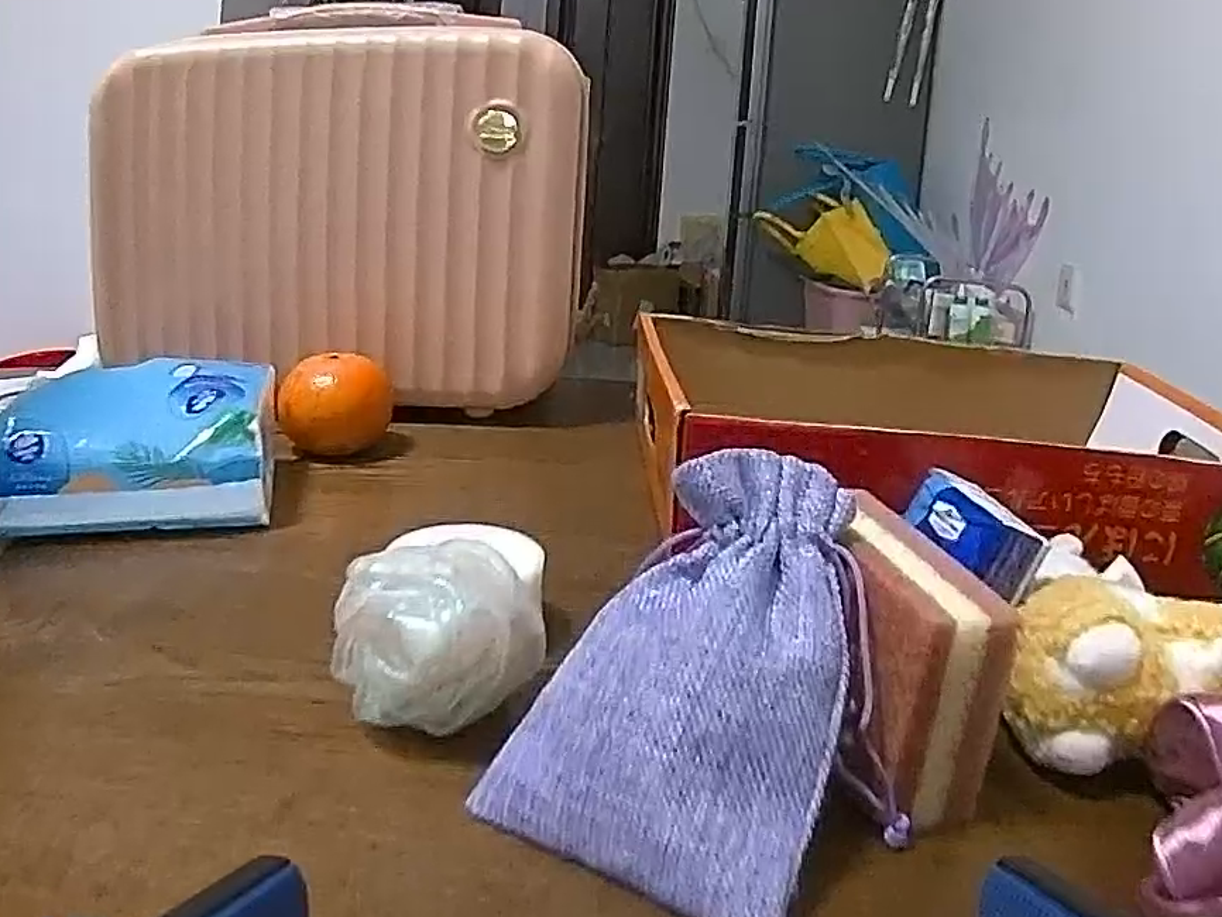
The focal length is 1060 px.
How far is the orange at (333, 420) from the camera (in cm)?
57.9
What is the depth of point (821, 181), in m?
2.819
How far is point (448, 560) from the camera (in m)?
0.318
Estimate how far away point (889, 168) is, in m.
2.645
